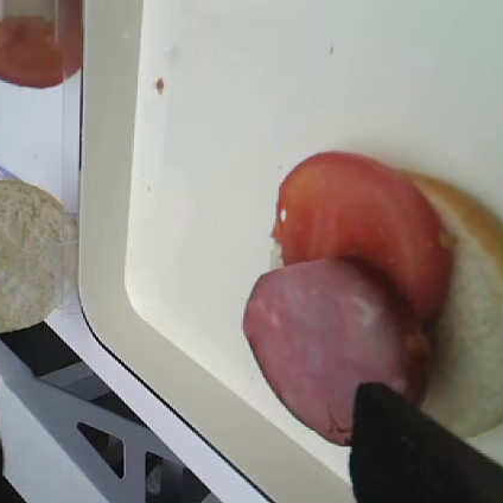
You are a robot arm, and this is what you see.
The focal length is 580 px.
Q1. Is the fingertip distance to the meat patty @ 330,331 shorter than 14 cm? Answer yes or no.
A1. yes

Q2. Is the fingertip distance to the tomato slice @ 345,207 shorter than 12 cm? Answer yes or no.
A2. yes

